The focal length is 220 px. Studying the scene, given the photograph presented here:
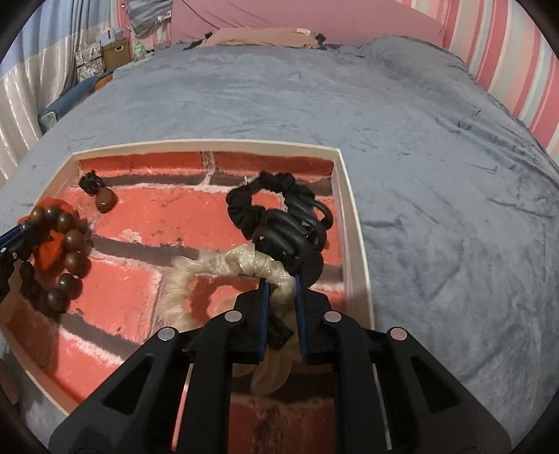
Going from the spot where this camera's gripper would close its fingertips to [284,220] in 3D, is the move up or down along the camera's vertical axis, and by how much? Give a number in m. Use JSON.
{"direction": "up", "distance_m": 0.038}

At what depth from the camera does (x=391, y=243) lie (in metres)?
0.165

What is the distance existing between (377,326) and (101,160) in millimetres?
321

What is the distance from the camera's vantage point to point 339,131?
0.269 meters

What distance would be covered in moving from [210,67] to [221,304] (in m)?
0.634

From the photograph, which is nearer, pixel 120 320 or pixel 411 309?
pixel 120 320

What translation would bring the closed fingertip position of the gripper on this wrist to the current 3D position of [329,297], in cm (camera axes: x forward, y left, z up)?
(0.3, -3.2, -1.2)

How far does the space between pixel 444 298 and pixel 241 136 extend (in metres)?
0.269

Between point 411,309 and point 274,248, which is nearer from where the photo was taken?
point 274,248

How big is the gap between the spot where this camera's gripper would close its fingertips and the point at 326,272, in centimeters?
3.4

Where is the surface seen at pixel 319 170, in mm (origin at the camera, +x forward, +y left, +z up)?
(193, -36, 48)

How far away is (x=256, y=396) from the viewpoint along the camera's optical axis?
92 millimetres

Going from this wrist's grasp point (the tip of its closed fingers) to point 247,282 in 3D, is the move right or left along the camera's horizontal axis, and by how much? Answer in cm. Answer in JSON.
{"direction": "left", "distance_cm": 2.2}

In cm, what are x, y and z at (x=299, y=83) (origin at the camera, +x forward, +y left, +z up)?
(39.4, -4.3, 29.9)

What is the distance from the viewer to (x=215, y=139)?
181mm

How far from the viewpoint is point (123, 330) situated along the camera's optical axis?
0.342 feet

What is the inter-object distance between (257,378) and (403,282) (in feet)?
0.409

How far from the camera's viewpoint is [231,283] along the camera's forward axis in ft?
0.445

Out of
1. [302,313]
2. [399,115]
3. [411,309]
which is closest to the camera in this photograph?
[302,313]

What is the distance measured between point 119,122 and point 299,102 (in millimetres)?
331

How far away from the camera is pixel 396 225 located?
6.96 inches

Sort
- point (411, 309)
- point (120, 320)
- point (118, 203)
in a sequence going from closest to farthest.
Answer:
point (120, 320), point (411, 309), point (118, 203)

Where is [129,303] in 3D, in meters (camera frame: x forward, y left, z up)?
(0.117, 0.106, -0.057)

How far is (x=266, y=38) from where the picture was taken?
88.5cm

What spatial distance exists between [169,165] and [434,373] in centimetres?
24.7

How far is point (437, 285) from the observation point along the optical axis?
14.1cm
